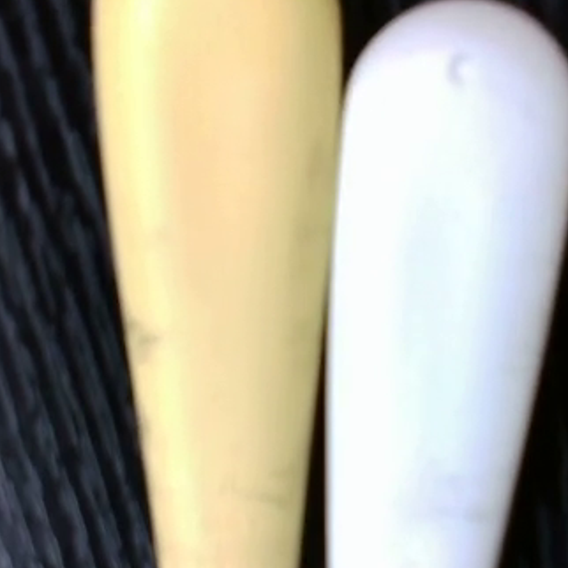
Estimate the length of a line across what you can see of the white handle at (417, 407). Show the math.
Actual size ≈ 2.0 cm
Opposite edges: (326, 401), (530, 415)
Size in pixels = √((530 − 326)² + (415 − 401)²) = 204 px
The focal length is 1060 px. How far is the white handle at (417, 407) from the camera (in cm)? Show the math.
Depth = focal length × actual size ÷ size in pixels = 1060 × 2.0 ÷ 204 = 10.4 cm
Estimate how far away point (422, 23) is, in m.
0.09
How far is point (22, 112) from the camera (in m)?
0.10
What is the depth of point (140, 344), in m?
0.10
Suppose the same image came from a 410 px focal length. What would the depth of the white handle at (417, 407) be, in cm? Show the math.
Depth = focal length × actual size ÷ size in pixels = 410 × 2.0 ÷ 204 = 4.0 cm
